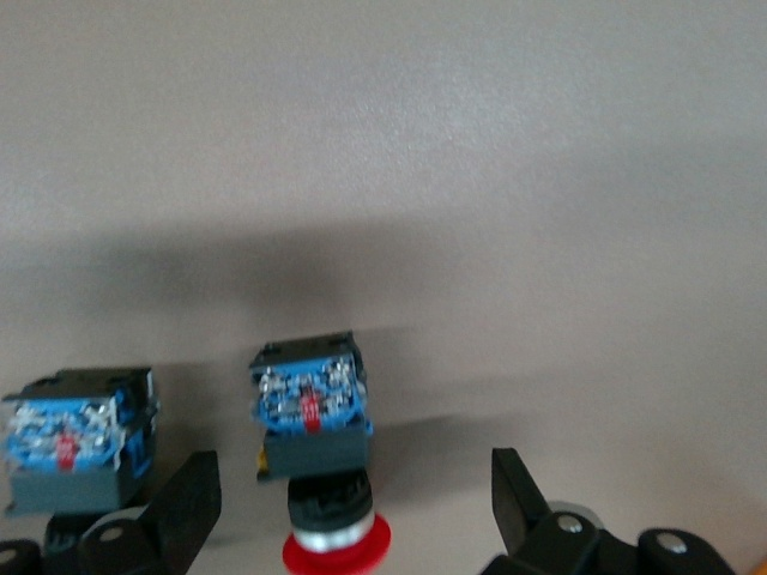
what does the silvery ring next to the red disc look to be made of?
metal

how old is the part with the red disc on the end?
Can't tell its age from the photo.

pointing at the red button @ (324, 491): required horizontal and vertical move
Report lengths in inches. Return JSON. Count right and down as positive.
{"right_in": -0.4, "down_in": 0.3}

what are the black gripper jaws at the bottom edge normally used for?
gripping objects

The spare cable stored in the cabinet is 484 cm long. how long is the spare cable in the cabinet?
The spare cable is 484 cm long.

